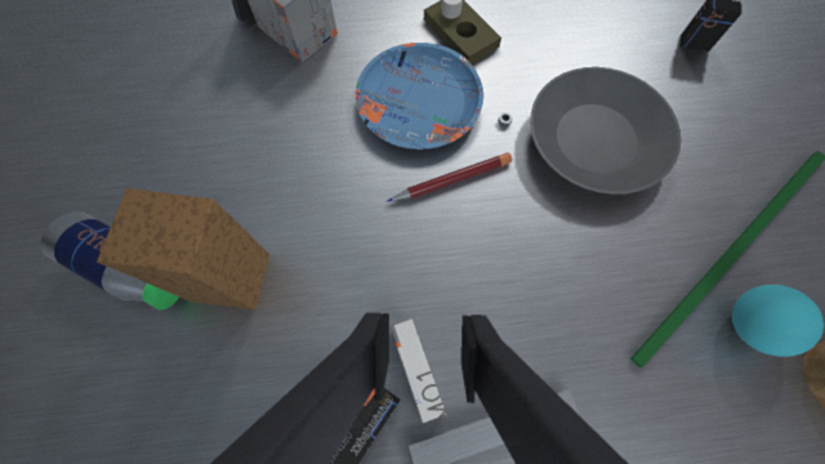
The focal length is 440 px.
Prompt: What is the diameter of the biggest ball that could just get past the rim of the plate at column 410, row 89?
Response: Roughly 12.2 cm

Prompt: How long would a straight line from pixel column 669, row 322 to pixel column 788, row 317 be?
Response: Roughly 7.8 cm

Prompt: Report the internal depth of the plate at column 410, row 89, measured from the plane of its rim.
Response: Roughly 1.2 cm

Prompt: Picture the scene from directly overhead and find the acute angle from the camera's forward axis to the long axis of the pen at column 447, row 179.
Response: Roughly 68°

